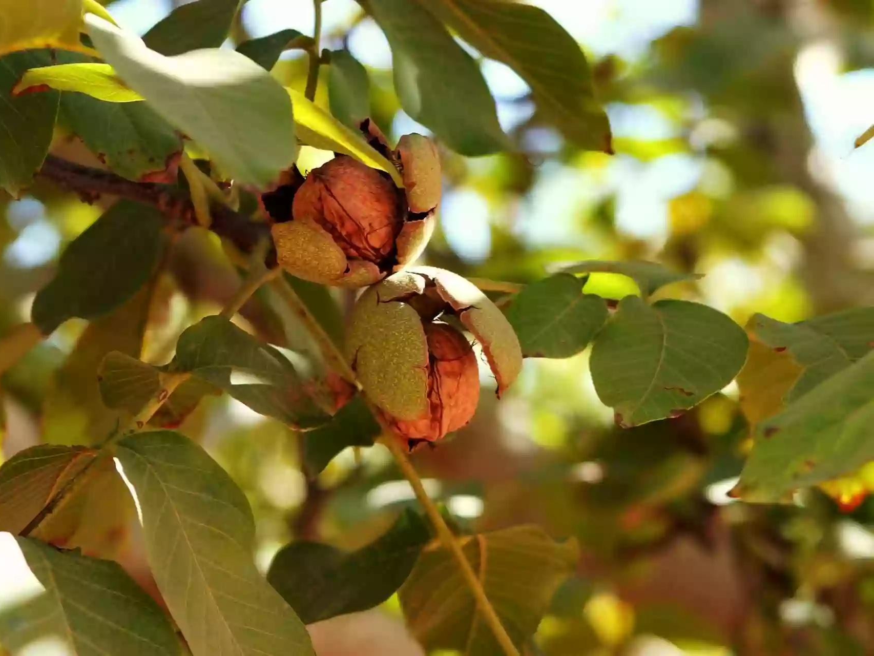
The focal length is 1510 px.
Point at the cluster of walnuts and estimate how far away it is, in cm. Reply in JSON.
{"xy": [397, 292], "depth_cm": 47.3}
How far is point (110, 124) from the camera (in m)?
0.494
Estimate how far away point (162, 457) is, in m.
0.439
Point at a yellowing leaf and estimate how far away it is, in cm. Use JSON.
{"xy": [78, 82], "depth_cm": 43.2}
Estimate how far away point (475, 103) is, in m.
0.564
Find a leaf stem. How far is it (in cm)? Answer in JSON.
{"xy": [314, 329], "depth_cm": 50.8}
